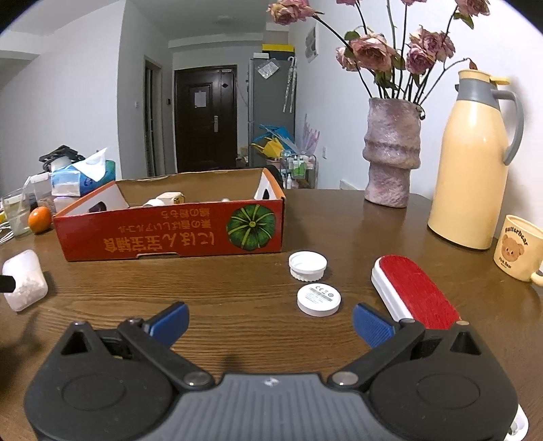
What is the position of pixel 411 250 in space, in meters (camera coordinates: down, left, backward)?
(0.008, -0.204, -0.334)

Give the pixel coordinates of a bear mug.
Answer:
(517, 247)

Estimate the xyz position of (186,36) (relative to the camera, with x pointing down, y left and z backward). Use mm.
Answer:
(-3646, 1504, -3076)

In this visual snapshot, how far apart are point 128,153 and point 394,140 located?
2.946 meters

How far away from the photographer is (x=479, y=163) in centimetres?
28.4

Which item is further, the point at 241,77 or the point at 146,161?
the point at 241,77

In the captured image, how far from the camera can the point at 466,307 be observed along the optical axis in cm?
21.2

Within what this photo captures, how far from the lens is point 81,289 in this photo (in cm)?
23.3

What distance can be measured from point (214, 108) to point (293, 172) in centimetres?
311.8

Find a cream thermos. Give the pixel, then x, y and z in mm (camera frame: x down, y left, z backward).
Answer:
(474, 159), at (-135, -320, -287)

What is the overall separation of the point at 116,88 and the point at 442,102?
2.839 metres

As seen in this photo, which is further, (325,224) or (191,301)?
(325,224)

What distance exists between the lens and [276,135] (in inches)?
94.62

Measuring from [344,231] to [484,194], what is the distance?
0.840 ft

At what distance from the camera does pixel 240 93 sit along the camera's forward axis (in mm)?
3982

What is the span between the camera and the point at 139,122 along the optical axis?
8.856 ft

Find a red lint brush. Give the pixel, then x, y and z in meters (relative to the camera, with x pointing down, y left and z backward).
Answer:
[415, 293], at (0.043, -0.128, -0.197)

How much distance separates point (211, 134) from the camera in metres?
4.257

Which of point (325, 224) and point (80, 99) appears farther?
point (80, 99)

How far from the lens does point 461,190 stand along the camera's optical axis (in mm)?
322
